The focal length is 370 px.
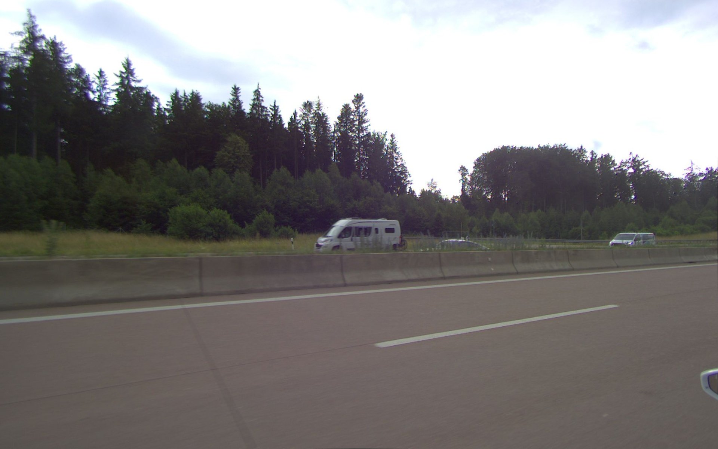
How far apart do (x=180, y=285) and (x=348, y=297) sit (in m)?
3.58

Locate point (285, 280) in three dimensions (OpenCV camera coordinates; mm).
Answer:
(-1843, 1243, 8903)

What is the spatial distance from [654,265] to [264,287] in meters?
16.9

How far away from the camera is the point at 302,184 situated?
64701 mm

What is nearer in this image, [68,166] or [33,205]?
[33,205]

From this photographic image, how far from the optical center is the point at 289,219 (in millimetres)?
56896

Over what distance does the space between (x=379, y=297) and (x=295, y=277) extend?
2322 mm

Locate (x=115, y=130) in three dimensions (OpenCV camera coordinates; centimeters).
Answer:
(-4576, -1727, 6850)

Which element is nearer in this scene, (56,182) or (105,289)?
(105,289)

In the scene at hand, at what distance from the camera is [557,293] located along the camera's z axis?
28.9ft

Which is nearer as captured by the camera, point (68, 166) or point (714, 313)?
point (714, 313)

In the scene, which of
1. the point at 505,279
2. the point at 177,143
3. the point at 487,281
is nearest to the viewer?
the point at 487,281

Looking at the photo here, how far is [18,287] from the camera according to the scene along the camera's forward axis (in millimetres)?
6516

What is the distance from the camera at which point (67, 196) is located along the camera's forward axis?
50052 mm

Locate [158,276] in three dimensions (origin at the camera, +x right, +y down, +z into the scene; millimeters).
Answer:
(-4232, 978, 7657)

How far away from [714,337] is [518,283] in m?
4.97

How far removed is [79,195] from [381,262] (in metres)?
60.6

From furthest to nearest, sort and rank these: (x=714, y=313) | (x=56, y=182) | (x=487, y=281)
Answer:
(x=56, y=182), (x=487, y=281), (x=714, y=313)

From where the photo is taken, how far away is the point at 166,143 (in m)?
75.2

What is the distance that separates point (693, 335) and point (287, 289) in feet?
23.9

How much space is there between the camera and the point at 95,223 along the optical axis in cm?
4605

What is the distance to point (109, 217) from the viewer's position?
4685 cm

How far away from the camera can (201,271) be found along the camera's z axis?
8109 mm
